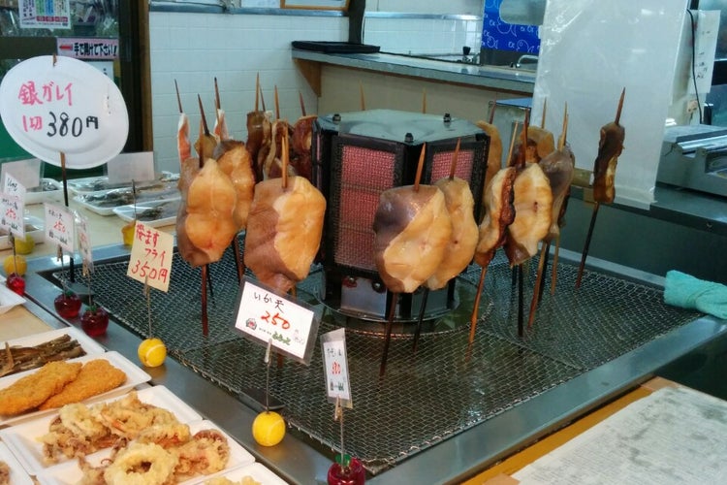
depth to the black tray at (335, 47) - 3.98 meters
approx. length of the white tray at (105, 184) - 0.24 meters
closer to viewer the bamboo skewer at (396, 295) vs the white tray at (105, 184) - the bamboo skewer
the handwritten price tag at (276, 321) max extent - 0.10 meters
